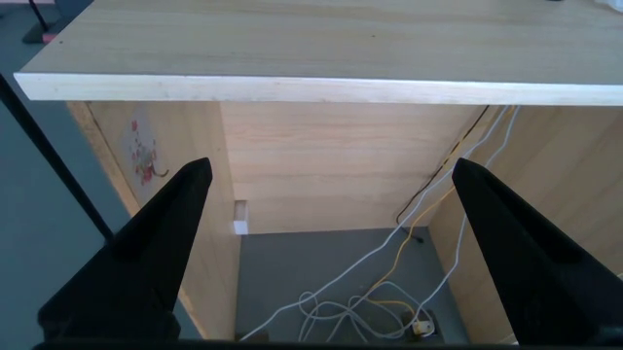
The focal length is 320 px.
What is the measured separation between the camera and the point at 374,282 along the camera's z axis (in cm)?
111.9

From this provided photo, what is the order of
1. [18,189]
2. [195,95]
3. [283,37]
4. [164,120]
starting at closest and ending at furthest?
[195,95] → [283,37] → [164,120] → [18,189]

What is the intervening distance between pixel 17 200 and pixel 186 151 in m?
1.107

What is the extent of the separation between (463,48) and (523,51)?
0.042m

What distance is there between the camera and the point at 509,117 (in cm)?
82.0

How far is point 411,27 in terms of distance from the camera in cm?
22.9

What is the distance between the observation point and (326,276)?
1119 millimetres

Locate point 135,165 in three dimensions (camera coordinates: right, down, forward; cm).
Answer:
(-16.8, -2.1, 30.5)

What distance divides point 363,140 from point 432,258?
568 mm

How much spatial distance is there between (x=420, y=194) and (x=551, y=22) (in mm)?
886

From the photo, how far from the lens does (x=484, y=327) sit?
97.8 centimetres

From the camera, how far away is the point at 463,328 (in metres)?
1.060

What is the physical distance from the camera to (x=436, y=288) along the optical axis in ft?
3.688

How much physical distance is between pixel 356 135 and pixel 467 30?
64.7 cm

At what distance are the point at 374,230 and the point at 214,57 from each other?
3.702 feet

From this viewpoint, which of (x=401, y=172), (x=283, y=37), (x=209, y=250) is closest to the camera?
(x=283, y=37)

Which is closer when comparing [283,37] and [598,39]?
[283,37]

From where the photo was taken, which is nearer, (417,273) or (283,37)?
(283,37)

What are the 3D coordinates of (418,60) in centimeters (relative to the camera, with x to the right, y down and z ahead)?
(6.1, -7.4, 18.6)

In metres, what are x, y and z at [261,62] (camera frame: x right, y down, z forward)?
(-0.027, -0.066, 0.170)

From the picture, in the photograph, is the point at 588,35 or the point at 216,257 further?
the point at 216,257

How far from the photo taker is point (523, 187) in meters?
0.809

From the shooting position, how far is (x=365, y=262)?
1159 mm
